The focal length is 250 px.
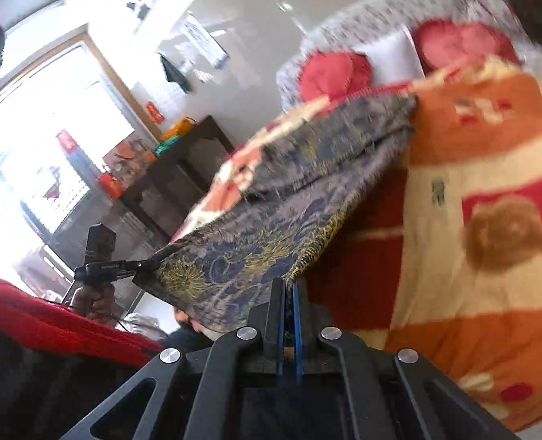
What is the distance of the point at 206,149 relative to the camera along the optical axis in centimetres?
239.7

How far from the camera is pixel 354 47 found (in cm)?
89.1

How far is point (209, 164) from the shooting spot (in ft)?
8.414

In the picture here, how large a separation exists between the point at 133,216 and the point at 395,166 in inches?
107.59

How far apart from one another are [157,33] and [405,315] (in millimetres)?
2597

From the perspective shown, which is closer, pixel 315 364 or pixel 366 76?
pixel 315 364

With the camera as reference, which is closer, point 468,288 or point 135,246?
point 468,288

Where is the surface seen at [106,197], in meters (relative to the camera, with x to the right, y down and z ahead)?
(-1.784, -0.241, 2.224)

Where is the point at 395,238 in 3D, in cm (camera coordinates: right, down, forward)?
(15.3, 2.3, 27.5)

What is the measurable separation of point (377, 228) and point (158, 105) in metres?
2.798

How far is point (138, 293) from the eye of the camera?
2.289m

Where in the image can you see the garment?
(289, 209)

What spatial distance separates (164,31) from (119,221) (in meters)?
1.979

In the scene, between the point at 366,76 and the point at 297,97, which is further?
the point at 297,97

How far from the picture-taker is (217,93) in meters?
1.901

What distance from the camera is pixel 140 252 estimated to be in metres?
2.491

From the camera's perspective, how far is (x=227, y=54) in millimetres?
1556

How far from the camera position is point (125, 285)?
2221mm

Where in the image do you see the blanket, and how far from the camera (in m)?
(501, 233), 0.189 m
